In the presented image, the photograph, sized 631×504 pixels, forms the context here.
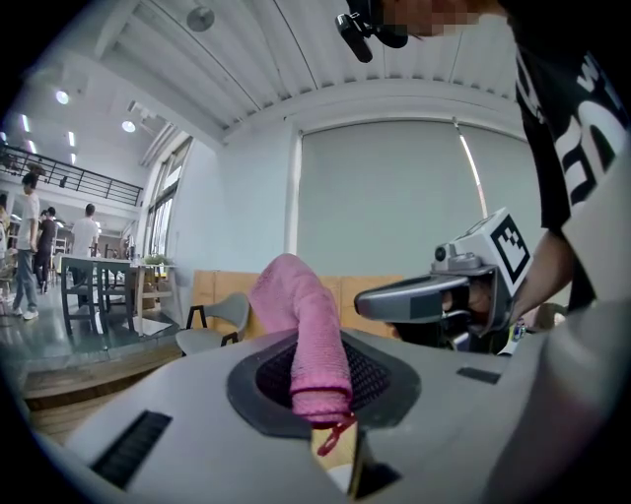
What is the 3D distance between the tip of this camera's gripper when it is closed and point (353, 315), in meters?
0.916

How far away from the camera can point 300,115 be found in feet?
4.308

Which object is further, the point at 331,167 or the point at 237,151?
the point at 237,151

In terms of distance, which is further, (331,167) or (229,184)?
(229,184)

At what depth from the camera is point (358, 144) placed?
4.130ft

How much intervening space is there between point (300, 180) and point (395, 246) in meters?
1.098

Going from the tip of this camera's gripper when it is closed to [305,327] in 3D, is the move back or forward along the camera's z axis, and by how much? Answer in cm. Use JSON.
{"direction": "back", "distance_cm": 2.2}

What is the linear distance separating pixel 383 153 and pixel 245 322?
1.894 metres

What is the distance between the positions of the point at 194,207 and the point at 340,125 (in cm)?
221.6

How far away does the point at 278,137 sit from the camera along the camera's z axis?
138.0 cm

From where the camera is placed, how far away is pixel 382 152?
118.0cm

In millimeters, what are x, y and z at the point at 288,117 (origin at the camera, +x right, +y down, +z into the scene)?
(-325, -1574, 1354)

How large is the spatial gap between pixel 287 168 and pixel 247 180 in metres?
0.491

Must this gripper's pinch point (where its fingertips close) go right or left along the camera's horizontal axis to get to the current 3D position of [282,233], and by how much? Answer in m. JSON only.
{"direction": "left", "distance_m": 0.292}

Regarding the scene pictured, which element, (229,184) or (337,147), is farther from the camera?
(229,184)

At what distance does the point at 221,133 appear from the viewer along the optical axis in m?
1.561

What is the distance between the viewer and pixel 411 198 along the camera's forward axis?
1.082m

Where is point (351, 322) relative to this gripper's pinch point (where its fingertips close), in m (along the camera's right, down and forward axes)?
(0.224, 0.409, 0.804)

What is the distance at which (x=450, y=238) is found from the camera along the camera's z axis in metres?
0.970

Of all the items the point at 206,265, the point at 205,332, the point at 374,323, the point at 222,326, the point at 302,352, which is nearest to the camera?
the point at 302,352

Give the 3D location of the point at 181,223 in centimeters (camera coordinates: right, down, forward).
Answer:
(-213.6, -45.9, 186.1)

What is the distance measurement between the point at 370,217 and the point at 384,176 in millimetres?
406

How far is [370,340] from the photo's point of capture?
8.1cm

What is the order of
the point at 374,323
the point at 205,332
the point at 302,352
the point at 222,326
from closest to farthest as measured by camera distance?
the point at 302,352 → the point at 374,323 → the point at 205,332 → the point at 222,326

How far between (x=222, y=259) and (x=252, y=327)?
31.23 inches

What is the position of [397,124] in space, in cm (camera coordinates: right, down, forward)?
(84.8, -134.1, 114.2)

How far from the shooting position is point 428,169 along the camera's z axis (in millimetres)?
1040
